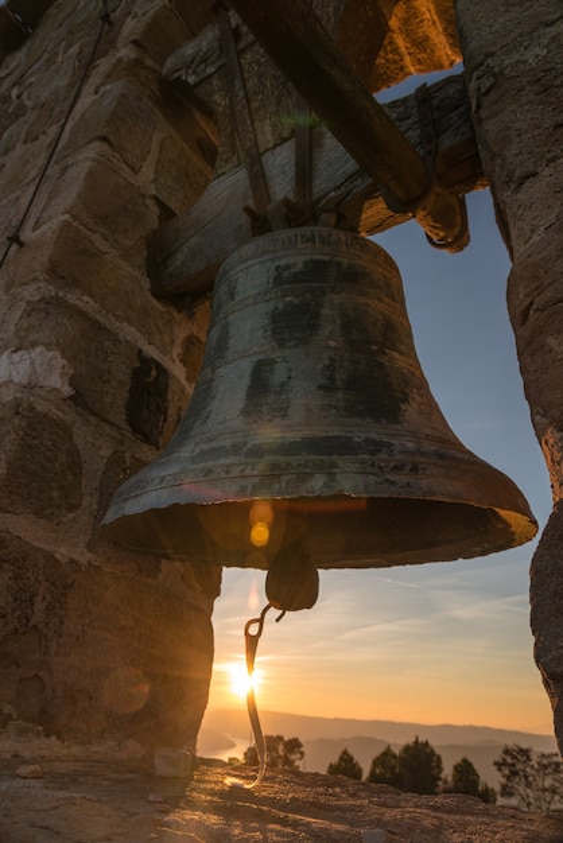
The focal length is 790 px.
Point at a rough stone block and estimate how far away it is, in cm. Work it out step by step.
Location: (104, 369)
Opposite edges: (26, 307), (175, 426)
Apparent span = √((175 - 26)² + (426 - 307)²) = 191 px
True span ≈ 40.1 cm
Depth = focal length · true span / apparent span = 790 · 40.1 / 191 = 165.9 cm
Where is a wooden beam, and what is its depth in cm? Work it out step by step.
Location: (330, 193)
Opposite edges: (150, 263), (470, 123)
Apparent span = √((470 - 150)² + (263 - 123)²) = 349 px
True span ≈ 74.4 cm
Depth = focal length · true span / apparent span = 790 · 74.4 / 349 = 168.4 cm
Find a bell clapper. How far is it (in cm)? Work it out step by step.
Location: (287, 599)
Opposite edges: (236, 785), (292, 548)
Apparent span = √((292 - 236)² + (785 - 548)²) = 244 px
True span ≈ 39.2 cm
Depth = focal length · true span / apparent span = 790 · 39.2 / 244 = 126.9 cm
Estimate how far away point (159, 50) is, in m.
2.09
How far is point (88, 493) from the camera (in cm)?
155.4
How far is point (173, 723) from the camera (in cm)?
159.4
